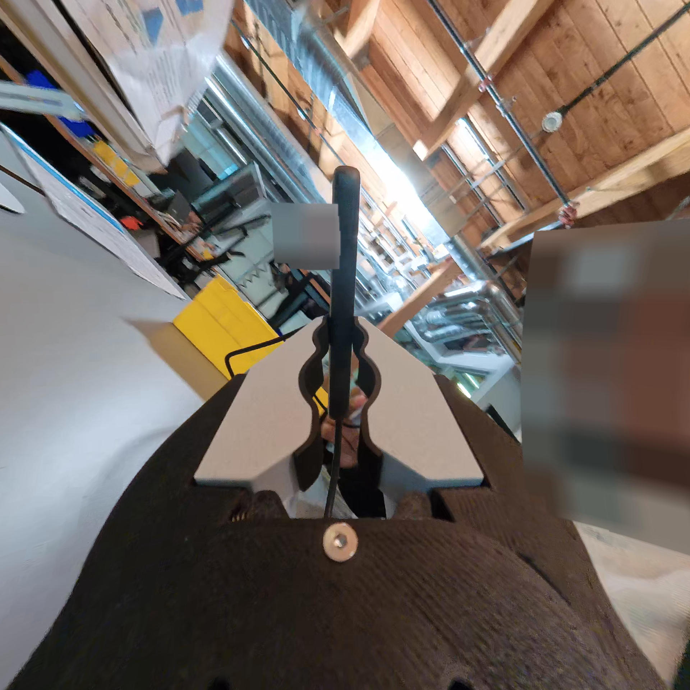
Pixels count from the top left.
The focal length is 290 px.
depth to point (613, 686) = 1.4 inches
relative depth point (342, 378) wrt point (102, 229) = -14.9 inches
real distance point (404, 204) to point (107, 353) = 123.6 inches
